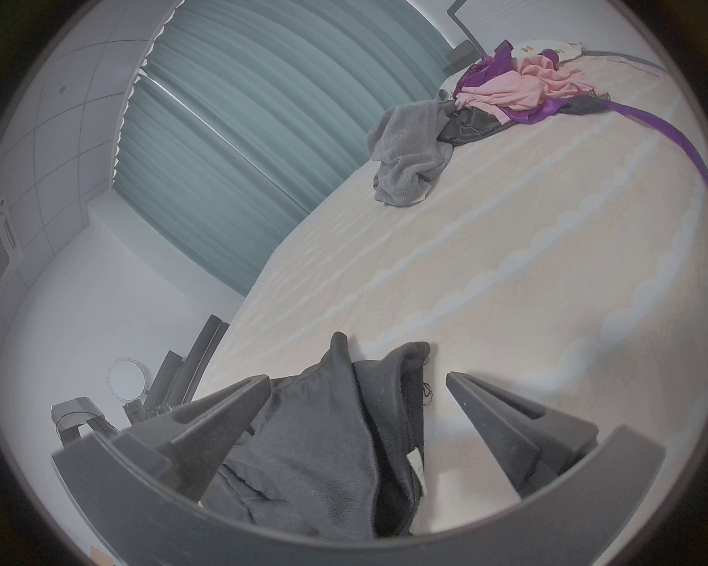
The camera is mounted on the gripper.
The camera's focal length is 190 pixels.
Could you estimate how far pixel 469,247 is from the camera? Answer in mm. 150
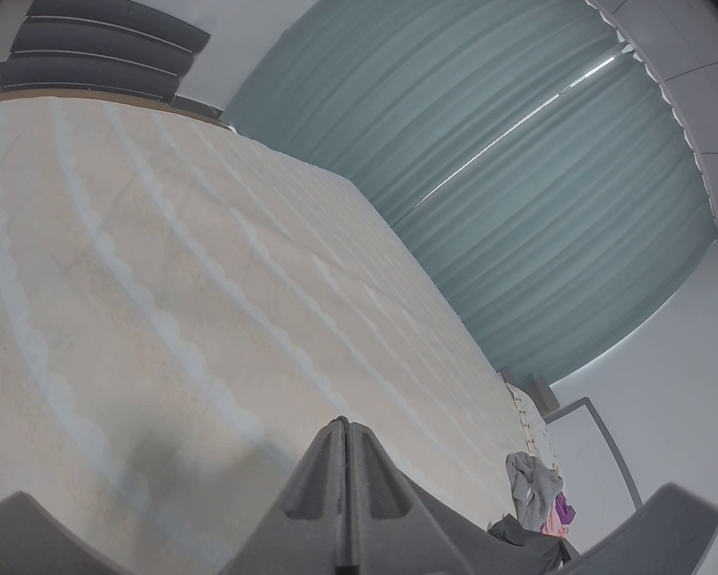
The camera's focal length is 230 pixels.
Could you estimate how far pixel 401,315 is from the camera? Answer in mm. 484
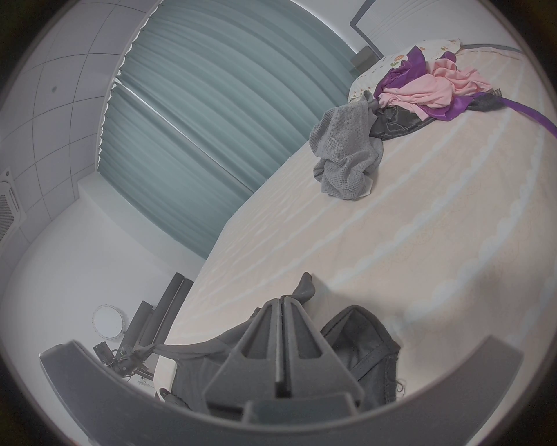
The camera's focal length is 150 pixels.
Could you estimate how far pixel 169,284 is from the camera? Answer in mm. 1823
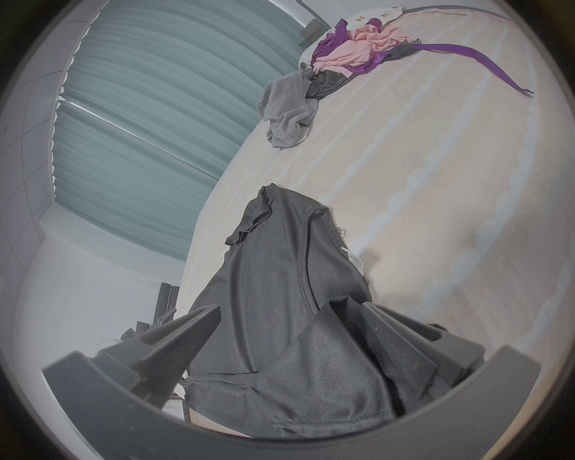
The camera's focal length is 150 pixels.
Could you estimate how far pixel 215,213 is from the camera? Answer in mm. 713
